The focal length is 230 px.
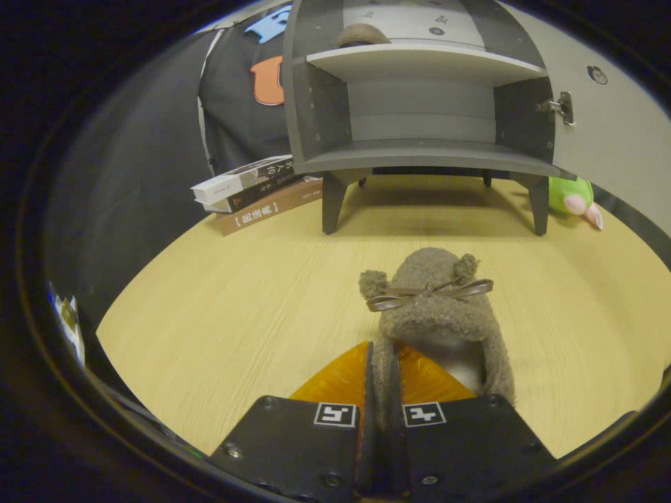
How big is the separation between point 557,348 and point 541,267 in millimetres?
137

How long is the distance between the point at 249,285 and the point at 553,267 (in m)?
0.399

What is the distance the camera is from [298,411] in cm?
6.4

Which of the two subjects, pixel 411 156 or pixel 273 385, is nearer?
pixel 273 385

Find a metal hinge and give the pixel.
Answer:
(559, 107)

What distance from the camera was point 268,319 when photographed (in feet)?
0.736

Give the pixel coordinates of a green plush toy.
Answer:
[571,197]

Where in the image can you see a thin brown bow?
(429,292)

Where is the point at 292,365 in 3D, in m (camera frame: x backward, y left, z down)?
(-0.173, 0.042, 0.111)

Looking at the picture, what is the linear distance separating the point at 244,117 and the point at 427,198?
2.431 ft

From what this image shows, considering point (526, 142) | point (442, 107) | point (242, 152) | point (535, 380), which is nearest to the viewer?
point (535, 380)

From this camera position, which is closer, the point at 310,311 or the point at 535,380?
the point at 535,380

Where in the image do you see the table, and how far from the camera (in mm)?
(225,314), 240 mm

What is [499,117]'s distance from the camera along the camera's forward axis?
0.312 meters

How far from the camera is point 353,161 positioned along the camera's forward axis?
0.780 feet

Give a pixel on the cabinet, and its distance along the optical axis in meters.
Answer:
[424, 119], 0.393 meters

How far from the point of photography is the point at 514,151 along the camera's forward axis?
0.853 ft

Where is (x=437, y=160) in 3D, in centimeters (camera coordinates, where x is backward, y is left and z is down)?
(-21.5, -10.7, -11.7)

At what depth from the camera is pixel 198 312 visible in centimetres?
25.1

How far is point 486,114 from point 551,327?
0.502 meters

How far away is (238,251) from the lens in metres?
0.356

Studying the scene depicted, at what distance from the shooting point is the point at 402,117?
0.402 m
